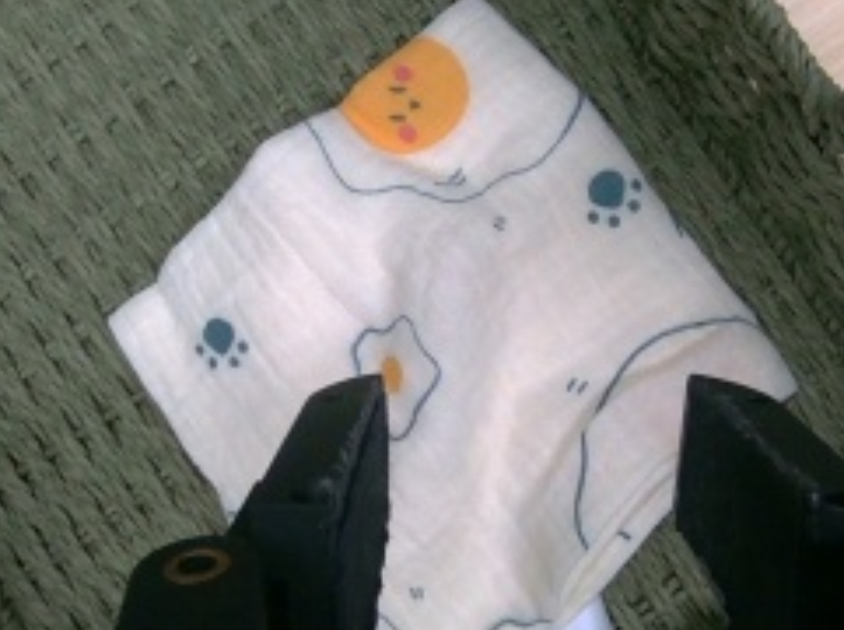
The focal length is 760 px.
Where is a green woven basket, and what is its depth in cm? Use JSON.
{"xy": [1, 120], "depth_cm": 22.8}
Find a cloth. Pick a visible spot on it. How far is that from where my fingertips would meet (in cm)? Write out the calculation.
Where the fingertips would meet: pixel (534, 439), depth: about 11.4 cm
Cloth: pixel (439, 246), depth: about 19.7 cm
Forward = object depth - fingertip depth = 19.7 - 11.4 = 8.3 cm
Right of the fingertips: about -1.7 cm
Down from the fingertips: about -4.4 cm
Distance = sqrt(forward^2 + right^2 + down^2) = sqrt(8.3^2 + (-1.7)^2 + (-4.4)^2) = 9.5 cm
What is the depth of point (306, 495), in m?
0.08
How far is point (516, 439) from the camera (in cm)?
20.5
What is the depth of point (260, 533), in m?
0.07
